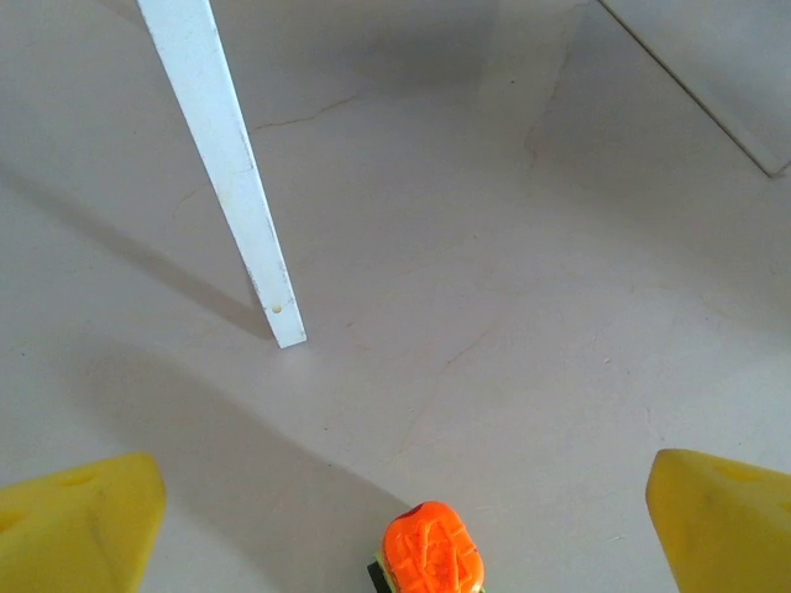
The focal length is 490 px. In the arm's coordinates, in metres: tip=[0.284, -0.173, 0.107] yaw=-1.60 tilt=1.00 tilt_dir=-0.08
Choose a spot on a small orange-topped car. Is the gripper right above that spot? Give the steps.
Small orange-topped car: pixel (428, 559)
Spot straight below the gripper: (388, 517)
Error right in the picture ≈ 0.011 m
Error up in the picture ≈ -0.011 m
Picture right, in the arm's axes = (cos(yaw), sin(yaw)) = (cos(-1.60), sin(-1.60)) = (-0.029, -1.000)
Picture up, in the arm's axes = (-sin(yaw), cos(yaw)) = (1.000, -0.029)
Move = error right × picture right + error up × picture up = 0.011 × (-0.029, -1.000) + (-0.011) × (1.000, -0.029) = (-0.011, -0.011) m
New position = tip + move = (0.284, -0.173) + (-0.011, -0.011) = (0.273, -0.184) m
Length of the move = √((-0.011)² + (-0.011)²) = 0.016 m
Lined up (within 0.02 m)? 0.016 < 0.02, so yes
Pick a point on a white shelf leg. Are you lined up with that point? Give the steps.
White shelf leg: pixel (236, 185)
Spot straight below the gripper: (388, 517)
Error right in the picture ≈ -0.042 m
Error up in the picture ≈ 0.068 m
Picture right, in the arm's axes = (cos(yaw), sin(yaw)) = (cos(-1.60), sin(-1.60)) = (-0.029, -1.000)
Picture up, in the arm's axes = (-sin(yaw), cos(yaw)) = (1.000, -0.029)
Move = error right × picture right + error up × picture up = -0.042 × (-0.029, -1.000) + 0.068 × (1.000, -0.029) = (0.069, 0.040) m
New position = tip + move = (0.284, -0.173) + (0.069, 0.040) = (0.353, -0.133) m
Length of the move = √(0.069² + 0.040²) = 0.080 m
Lined up (within 0.02 m)? 0.080 ≥ 0.02, so no
